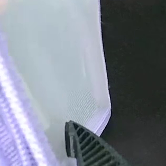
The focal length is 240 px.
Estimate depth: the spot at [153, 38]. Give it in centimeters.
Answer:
about 26.1 centimeters
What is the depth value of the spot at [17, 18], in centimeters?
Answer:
about 21.2 centimeters
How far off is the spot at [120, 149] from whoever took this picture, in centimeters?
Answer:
about 27.2 centimeters
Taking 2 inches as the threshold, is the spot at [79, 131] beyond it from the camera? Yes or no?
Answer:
yes
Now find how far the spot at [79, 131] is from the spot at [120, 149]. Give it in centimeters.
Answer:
about 16.0 centimeters
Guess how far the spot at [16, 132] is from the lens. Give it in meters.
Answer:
about 0.097 meters
